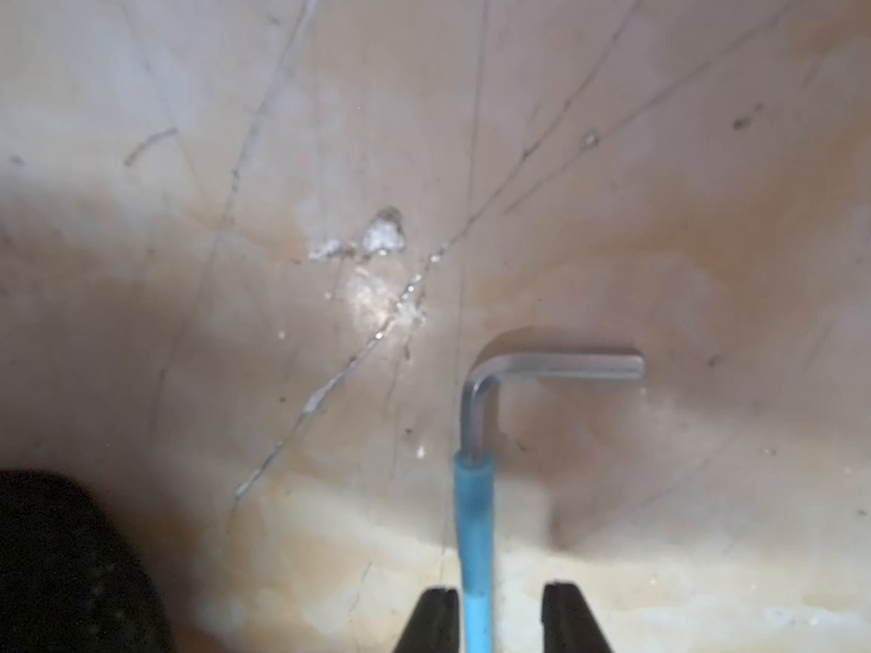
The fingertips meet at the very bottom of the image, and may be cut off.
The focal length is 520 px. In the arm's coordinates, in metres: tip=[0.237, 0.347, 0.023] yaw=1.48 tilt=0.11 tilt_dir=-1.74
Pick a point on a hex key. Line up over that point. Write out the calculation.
Hex key: pixel (472, 512)
Where the gripper would land: (502, 565)
Error right in the picture ~ -0.006 m
Error up in the picture ~ 0.018 m
Picture right, in the arm's axes = (cos(yaw), sin(yaw)) = (cos(1.48), sin(1.48)) = (0.091, 0.996)
Picture up, in the arm's axes = (-sin(yaw), cos(yaw)) = (-0.996, 0.091)
Move = error right * picture right + error up * picture up = -0.006 * (0.091, 0.996) + 0.018 * (-0.996, 0.091) = (-0.018, -0.004) m
Goal = tip + move = (0.237, 0.347) + (-0.018, -0.004) = (0.219, 0.343) m
Distance to move = sqrt((-0.018)**2 + (-0.004)**2) = 0.018 m
Lined up to begin with (within 0.02 m)? 0.018 < 0.02, so yes
